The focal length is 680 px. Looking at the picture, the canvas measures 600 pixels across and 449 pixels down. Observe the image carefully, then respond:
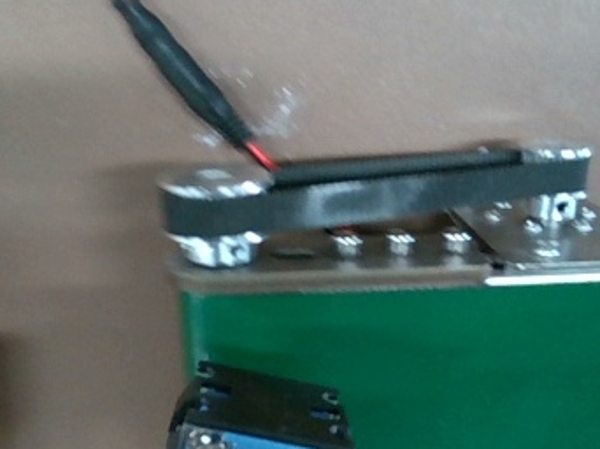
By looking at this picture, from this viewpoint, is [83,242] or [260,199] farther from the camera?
[83,242]

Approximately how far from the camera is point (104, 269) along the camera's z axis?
0.238m

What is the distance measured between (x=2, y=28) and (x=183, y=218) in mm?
98

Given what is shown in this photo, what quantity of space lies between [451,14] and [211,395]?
147mm

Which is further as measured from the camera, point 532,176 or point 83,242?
point 83,242

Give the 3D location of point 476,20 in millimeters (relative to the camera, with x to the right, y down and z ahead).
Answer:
(56, -65, 222)

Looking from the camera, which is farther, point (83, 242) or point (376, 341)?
point (83, 242)

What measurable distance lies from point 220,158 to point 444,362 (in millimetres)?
100

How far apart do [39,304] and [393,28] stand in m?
0.154

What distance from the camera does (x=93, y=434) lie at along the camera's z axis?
25.9cm

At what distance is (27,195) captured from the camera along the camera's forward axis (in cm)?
22.8

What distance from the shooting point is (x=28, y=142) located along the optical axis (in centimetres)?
22.3

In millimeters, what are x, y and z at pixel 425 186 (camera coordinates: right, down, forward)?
(33, -10, 183)

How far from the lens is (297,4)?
0.216 metres

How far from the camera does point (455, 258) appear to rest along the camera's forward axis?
7.01 inches

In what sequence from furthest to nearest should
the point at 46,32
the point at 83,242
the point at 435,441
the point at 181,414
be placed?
the point at 83,242
the point at 46,32
the point at 435,441
the point at 181,414

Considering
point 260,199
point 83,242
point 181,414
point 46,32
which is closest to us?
point 181,414

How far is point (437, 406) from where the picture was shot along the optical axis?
18.5cm

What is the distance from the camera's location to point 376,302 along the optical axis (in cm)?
17.4

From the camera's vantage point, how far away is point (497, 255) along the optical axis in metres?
0.184

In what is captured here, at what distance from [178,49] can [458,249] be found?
0.106 meters

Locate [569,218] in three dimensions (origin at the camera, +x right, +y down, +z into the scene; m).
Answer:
(0.081, -0.002, 0.206)

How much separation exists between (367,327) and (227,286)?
38 mm
